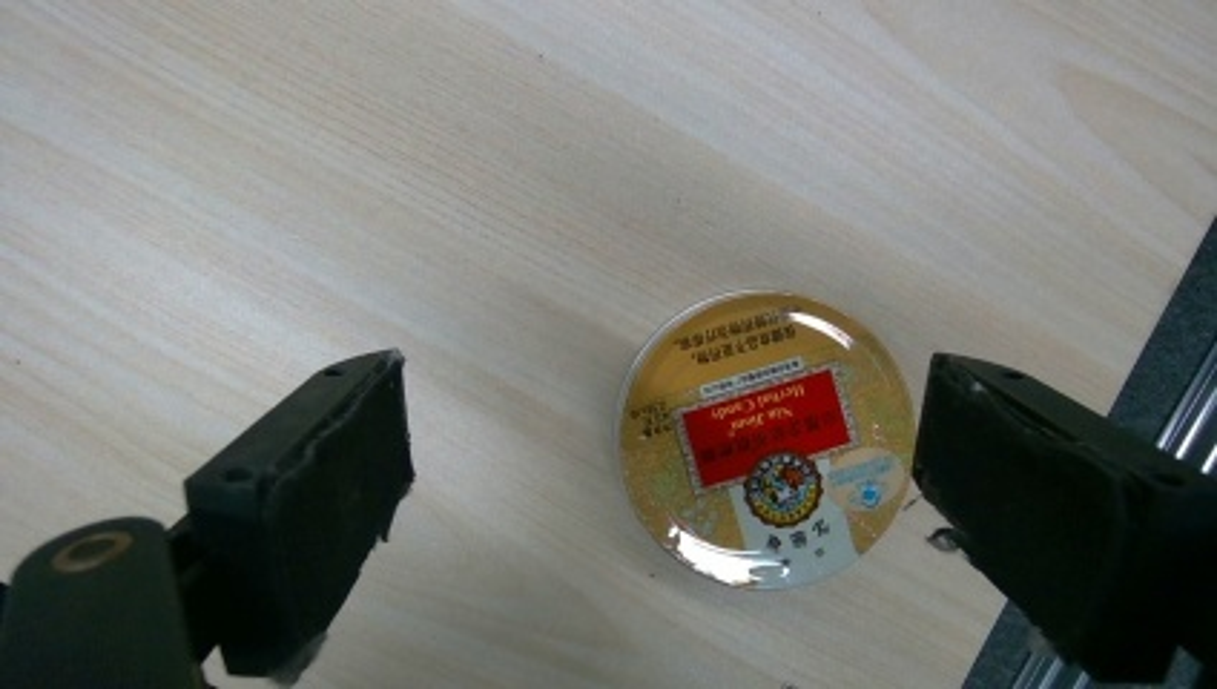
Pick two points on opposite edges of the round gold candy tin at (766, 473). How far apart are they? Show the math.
True span ≈ 6.9 cm
Edges: (766, 294), (766, 587)
Span in pixels = 587 - 294 = 293 px
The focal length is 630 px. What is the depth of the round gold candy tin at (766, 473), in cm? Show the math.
Distance from the camera = focal length * true span / span in pixels = 630 * 6.9 / 293 = 14.8 cm
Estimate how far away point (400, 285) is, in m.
0.16
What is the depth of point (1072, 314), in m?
0.17
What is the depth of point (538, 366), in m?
0.17
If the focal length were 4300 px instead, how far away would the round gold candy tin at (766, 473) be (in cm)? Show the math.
Distance from the camera = focal length * true span / span in pixels = 4300 * 6.9 / 293 = 101.3 cm
